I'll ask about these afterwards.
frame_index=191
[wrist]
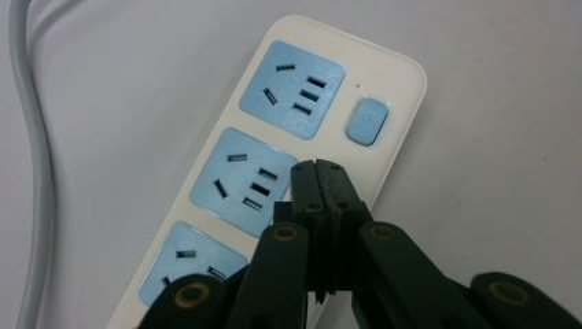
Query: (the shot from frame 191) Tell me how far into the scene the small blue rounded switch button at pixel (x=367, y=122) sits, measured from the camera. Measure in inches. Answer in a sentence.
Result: It's 5 inches away.
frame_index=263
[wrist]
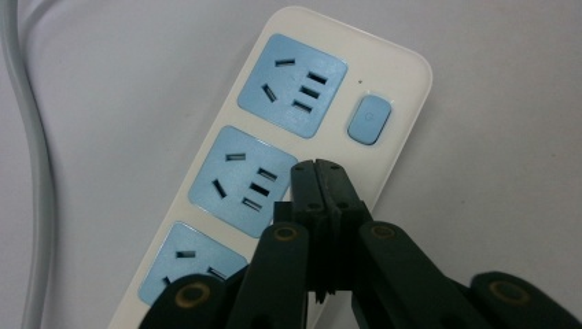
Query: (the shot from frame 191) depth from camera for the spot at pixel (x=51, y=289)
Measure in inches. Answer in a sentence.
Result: The camera is 6 inches from the spot at pixel (x=51, y=289).
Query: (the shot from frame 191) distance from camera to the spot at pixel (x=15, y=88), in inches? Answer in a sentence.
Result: That's 7 inches.
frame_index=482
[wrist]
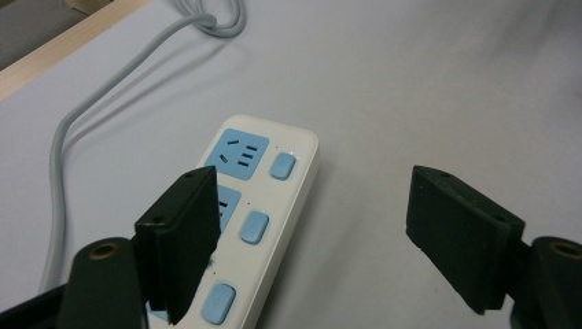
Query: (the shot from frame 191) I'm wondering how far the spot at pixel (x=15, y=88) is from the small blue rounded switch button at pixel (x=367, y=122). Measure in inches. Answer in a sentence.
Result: I get 8 inches.
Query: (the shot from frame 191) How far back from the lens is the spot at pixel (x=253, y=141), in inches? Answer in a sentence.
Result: I'd say 5 inches.
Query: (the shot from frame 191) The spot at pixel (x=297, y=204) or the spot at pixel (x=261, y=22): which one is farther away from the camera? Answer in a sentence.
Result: The more distant is the spot at pixel (x=261, y=22).
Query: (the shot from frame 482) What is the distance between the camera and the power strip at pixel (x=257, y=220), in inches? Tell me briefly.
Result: Approximately 7 inches.
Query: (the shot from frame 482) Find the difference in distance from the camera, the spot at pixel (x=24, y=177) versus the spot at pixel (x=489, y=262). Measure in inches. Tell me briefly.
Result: Looks like 7 inches.
